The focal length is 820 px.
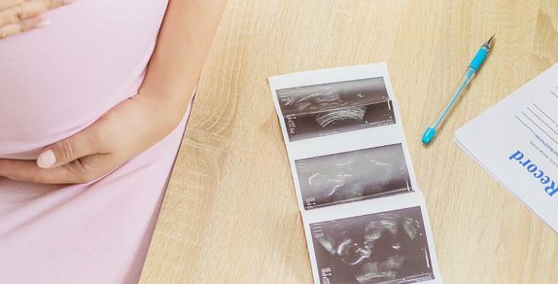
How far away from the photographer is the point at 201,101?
3.61 ft

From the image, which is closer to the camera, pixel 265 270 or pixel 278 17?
pixel 265 270

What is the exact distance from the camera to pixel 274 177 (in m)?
1.04

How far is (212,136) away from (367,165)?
21cm

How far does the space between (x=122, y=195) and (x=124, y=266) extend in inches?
3.8

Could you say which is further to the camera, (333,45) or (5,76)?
(333,45)

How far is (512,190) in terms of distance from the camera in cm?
104

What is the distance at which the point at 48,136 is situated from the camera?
1049 millimetres

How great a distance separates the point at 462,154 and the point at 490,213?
0.09m

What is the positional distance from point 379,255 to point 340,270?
5 centimetres

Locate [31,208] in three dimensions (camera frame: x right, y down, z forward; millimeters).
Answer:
(-335, 91, 1123)

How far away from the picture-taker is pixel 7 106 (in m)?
0.99

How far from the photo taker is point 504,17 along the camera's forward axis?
115 cm

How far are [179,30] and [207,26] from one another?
4 centimetres

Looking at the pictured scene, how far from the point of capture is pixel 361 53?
1.13 m

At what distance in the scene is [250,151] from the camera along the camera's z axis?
106 cm

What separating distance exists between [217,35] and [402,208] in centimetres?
36

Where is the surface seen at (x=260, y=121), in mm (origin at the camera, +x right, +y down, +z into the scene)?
(-25, -27, 1080)

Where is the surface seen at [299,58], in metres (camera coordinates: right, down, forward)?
(0.03, -0.11, 1.13)

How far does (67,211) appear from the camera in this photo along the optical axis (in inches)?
43.9
